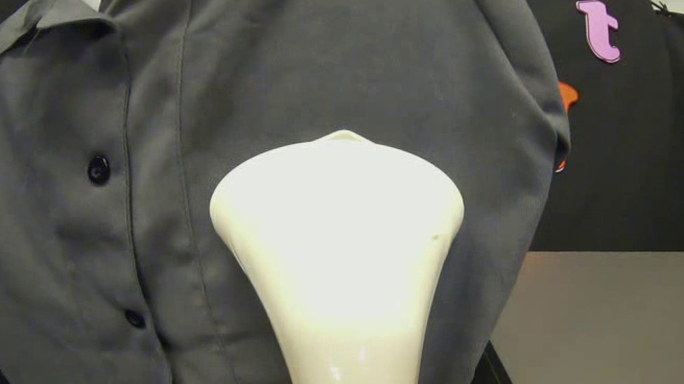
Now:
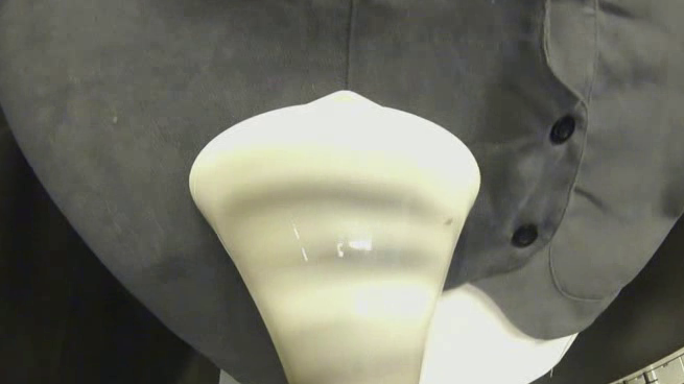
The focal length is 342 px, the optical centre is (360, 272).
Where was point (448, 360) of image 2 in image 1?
out of view
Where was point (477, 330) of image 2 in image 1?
out of view
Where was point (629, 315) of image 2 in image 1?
out of view
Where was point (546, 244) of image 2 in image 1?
out of view
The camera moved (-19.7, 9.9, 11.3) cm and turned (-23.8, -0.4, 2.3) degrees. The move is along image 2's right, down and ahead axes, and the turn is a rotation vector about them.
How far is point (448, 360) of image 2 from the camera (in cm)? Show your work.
In image 1: out of view, so can't triangulate
Estimated depth ≈ 26.9 cm
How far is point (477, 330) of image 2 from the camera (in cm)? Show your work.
In image 1: out of view, so can't triangulate
Estimated depth ≈ 24.2 cm
